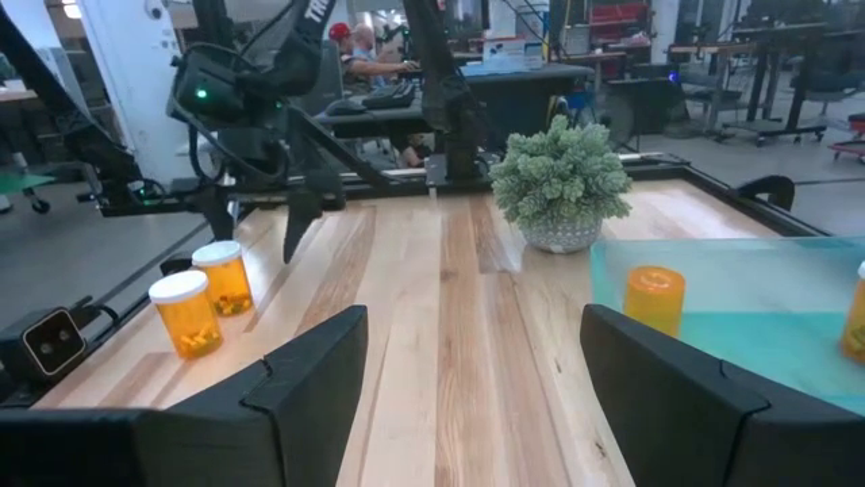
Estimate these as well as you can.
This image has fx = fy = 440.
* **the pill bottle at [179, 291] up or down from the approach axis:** down
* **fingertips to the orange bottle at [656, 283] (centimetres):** 25.3
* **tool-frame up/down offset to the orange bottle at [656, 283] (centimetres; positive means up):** -7.9
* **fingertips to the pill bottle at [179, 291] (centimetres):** 32.7
